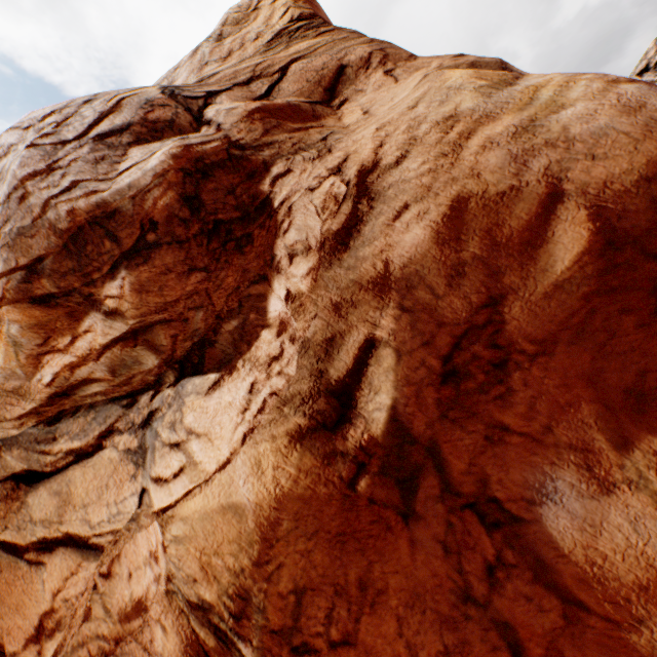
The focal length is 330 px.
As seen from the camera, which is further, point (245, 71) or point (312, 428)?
point (245, 71)

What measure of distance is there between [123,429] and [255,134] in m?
7.37

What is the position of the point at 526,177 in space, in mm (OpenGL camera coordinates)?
(3022, 2315, -5023)

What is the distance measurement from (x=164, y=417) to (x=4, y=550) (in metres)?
4.22

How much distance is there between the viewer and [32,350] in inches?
316

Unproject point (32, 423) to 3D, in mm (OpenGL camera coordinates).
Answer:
(-6572, -2107, -7289)

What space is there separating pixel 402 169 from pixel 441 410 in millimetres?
4219

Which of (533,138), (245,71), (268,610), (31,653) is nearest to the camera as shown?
(268,610)

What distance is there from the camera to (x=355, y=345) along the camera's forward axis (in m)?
5.69

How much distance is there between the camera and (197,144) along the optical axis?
7816 mm

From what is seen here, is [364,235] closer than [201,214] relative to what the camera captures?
Yes

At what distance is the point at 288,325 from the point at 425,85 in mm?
6339

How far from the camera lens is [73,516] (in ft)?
20.3

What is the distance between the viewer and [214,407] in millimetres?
6062

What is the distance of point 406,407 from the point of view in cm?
526

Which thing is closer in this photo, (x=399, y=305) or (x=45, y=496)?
(x=399, y=305)

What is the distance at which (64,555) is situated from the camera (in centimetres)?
607

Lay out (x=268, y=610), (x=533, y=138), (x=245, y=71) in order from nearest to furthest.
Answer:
(x=268, y=610) < (x=533, y=138) < (x=245, y=71)

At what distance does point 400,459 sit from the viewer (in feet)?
16.7

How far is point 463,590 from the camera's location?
15.0 ft

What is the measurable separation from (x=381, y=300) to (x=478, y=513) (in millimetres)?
3582

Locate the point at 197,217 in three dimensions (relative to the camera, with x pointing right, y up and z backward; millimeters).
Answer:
(-2903, 2470, -7285)

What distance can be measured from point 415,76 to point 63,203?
30.9 ft
